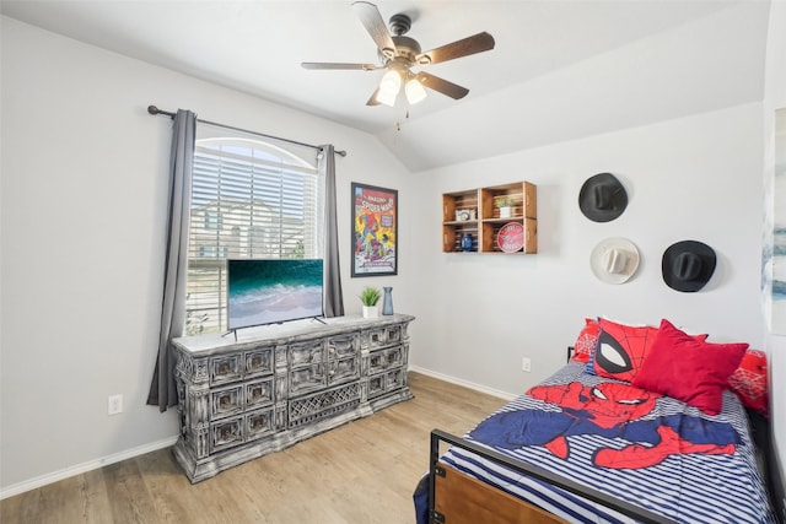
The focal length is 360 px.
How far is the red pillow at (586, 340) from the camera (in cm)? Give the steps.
Edge pixels: (592, 318), (578, 362)
Actual span: about 34.8 cm
Span in the image = sqrt((592 - 578)^2 + (362 - 318)^2) = 46 px
Distance = focal length * actual span / span in the image = 360 * 34.8 / 46 = 272.3 cm
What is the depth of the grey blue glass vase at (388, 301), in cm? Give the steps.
Edge pixels: (387, 286), (387, 315)
Actual span: about 29.2 cm
Span in the image = 315 - 286 = 29 px
Distance = focal length * actual span / span in the image = 360 * 29.2 / 29 = 362.5 cm
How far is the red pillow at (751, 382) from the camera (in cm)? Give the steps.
Edge pixels: (750, 348), (752, 409)
Actual span: about 35.1 cm
Span in the image = sqrt((752 - 750)^2 + (409 - 348)^2) = 61 px
Distance = focal length * actual span / span in the image = 360 * 35.1 / 61 = 207.1 cm
